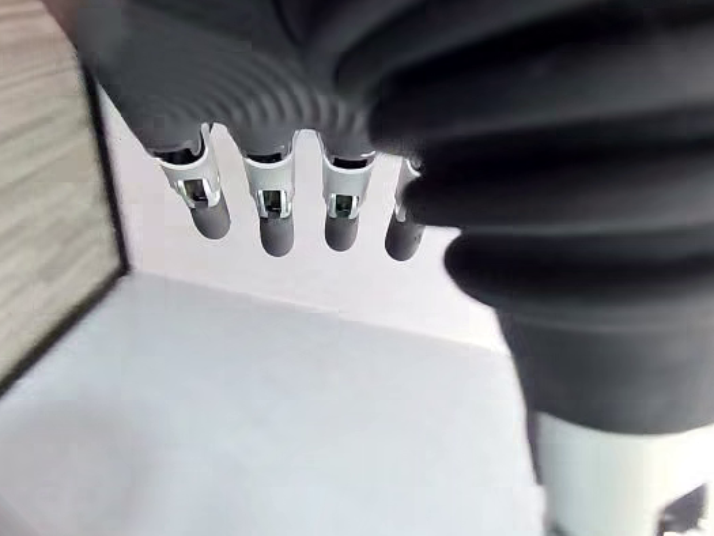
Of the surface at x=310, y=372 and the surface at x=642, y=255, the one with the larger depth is the surface at x=310, y=372.
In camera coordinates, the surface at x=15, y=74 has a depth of 91.7cm.
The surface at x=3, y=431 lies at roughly 87.8cm from the camera.
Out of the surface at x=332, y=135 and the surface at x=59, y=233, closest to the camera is the surface at x=332, y=135.
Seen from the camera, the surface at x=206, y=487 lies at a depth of 85.3cm.
